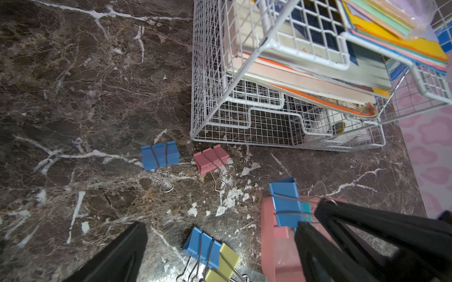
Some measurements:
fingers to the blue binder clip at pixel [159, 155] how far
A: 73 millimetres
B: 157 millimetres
B
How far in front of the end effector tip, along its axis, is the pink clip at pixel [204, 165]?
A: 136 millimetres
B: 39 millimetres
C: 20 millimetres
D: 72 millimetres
A
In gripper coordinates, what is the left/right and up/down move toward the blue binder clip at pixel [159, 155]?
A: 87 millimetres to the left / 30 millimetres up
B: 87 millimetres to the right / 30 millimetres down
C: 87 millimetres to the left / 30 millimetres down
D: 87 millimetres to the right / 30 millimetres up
C
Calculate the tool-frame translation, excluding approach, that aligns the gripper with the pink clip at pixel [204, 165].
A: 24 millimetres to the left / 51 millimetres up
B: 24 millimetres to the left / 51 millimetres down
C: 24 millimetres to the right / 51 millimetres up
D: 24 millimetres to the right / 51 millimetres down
B
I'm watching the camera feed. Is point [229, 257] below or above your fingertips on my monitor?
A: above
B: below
B
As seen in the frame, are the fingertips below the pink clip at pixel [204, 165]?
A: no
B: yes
B
